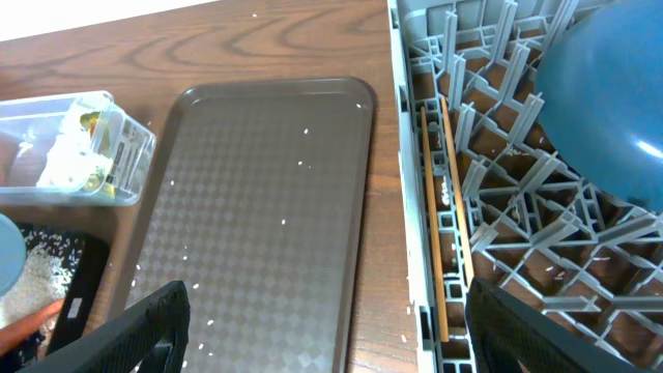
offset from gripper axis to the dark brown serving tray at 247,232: left by 0.099 m and down by 0.148 m
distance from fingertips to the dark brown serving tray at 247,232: 0.324 m
